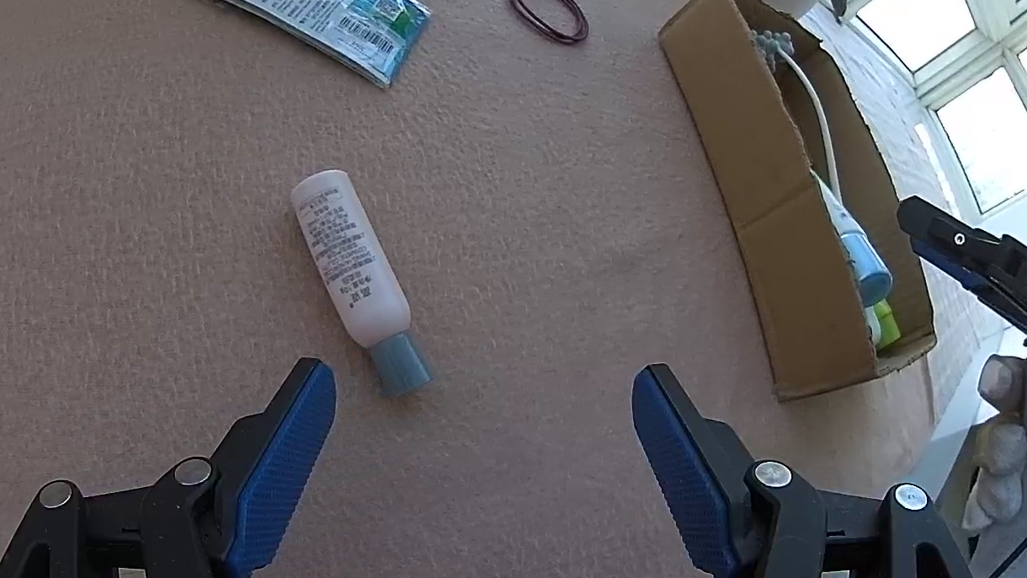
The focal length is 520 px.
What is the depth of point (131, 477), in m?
0.11
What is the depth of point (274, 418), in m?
0.09
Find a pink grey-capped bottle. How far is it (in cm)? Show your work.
Pixel: (356, 272)
Edge pixels: (310, 176), (412, 391)
Apparent span = √((412 - 310)² + (391 - 176)²) = 238 px
Physical span ≈ 7.2 cm
Depth = focal length × physical span / apparent span = 520 × 7.2 / 238 = 15.7 cm
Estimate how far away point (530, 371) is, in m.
0.18
